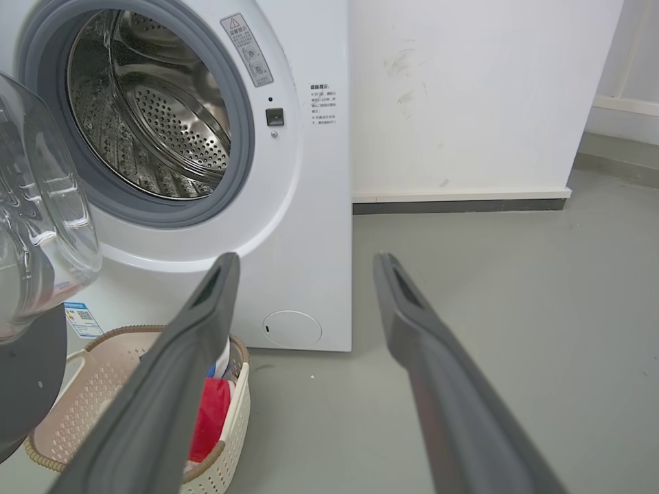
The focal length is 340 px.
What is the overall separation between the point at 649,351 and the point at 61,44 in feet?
3.684

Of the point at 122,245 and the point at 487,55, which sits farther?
the point at 487,55

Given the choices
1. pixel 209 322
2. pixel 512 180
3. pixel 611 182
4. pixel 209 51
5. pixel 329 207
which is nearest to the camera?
pixel 209 322

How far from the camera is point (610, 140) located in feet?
4.565

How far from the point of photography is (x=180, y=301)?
613 millimetres

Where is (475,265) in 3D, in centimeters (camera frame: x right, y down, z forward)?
(37.7, 4.7, 92.1)

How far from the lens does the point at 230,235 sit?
1.782ft

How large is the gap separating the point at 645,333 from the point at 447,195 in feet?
1.887

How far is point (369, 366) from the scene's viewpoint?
0.684 metres

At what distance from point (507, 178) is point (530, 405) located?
2.273ft

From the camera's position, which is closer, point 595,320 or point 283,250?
point 283,250

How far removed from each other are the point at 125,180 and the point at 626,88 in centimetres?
169.6

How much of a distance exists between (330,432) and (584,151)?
139.7cm

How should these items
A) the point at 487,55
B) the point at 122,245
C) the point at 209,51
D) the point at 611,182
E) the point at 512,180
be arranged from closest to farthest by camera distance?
1. the point at 209,51
2. the point at 122,245
3. the point at 487,55
4. the point at 512,180
5. the point at 611,182

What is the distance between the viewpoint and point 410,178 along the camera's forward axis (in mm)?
1081

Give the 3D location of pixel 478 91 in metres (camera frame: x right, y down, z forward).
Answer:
(0.395, -0.415, 0.934)

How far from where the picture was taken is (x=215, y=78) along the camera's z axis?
0.407 meters

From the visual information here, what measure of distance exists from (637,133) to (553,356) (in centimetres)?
118.0

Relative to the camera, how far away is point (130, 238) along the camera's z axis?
0.559 m

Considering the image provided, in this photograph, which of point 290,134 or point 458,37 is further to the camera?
point 458,37

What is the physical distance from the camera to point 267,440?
0.567 meters

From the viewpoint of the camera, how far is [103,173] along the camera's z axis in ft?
1.815

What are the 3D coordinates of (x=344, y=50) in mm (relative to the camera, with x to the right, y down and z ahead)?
(16, -212, 367)
